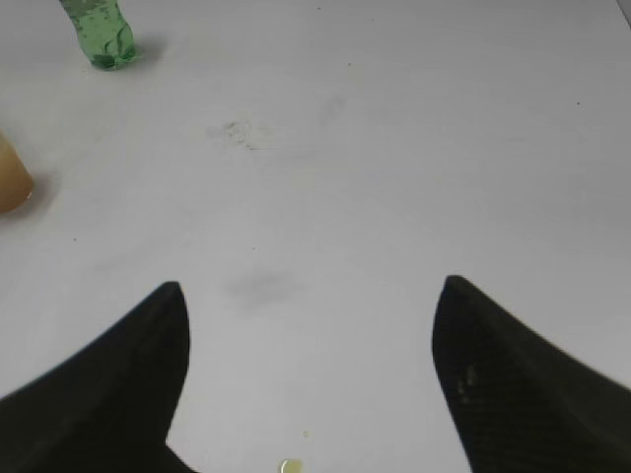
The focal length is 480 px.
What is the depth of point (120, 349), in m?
0.09
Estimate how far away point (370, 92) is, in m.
0.52
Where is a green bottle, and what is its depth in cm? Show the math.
Location: (105, 38)
Opposite edges: (78, 39), (124, 18)
Span in pixels = √((124 − 78)² + (39 − 18)²) = 51 px
Real span ≈ 5.6 cm
Distance = focal length × real span ÷ span in pixels = 480 × 5.6 ÷ 51 = 52.7 cm
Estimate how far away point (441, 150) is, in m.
0.45
